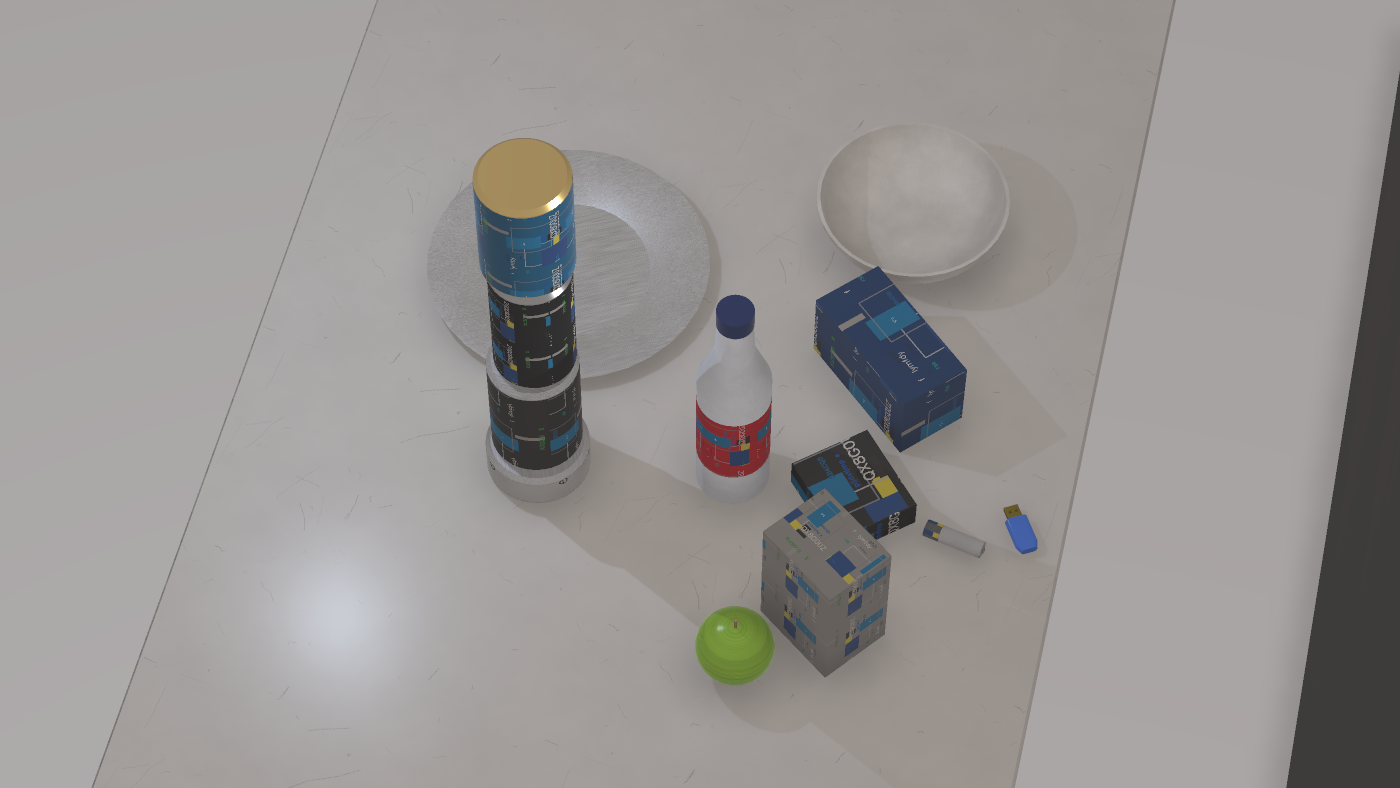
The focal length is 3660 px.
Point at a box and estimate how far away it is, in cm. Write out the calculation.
Position in the image: (889, 358)
Opposite edges: (833, 290), (945, 425)
Span in pixels = sqrt((945 - 833)^2 + (425 - 290)^2) = 175 px
True span: about 14.5 cm
Depth = focal length * true span / span in pixels = 3660 * 14.5 / 175 = 303.3 cm
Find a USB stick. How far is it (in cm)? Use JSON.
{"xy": [1020, 530], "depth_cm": 296.0}
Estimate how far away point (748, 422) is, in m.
2.888
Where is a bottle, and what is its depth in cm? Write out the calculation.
Position in the image: (733, 408)
Opposite edges: (696, 399), (771, 399)
Span in pixels = 771 - 696 = 75 px
True span: about 5.9 cm
Depth = focal length * true span / span in pixels = 3660 * 5.9 / 75 = 287.9 cm
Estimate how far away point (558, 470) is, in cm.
296.0
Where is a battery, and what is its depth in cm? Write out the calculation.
Position in the image: (954, 538)
Opposite edges: (925, 527), (984, 550)
Span in pixels = sqrt((984 - 925)^2 + (550 - 527)^2) = 63 px
True span: about 5.1 cm
Depth = focal length * true span / span in pixels = 3660 * 5.1 / 63 = 296.3 cm
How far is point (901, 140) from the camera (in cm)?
315.0
